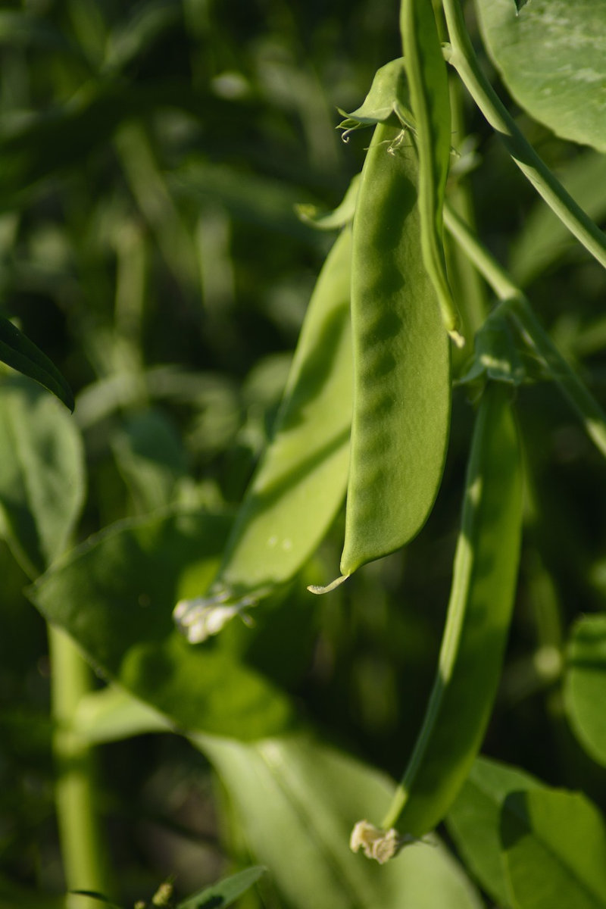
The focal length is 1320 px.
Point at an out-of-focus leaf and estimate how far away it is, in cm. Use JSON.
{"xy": [145, 631], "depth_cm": 24.4}
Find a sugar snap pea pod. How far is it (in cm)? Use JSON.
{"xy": [464, 629], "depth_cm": 21.4}
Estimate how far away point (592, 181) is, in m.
0.319
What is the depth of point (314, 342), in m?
0.233
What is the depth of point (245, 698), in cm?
26.0
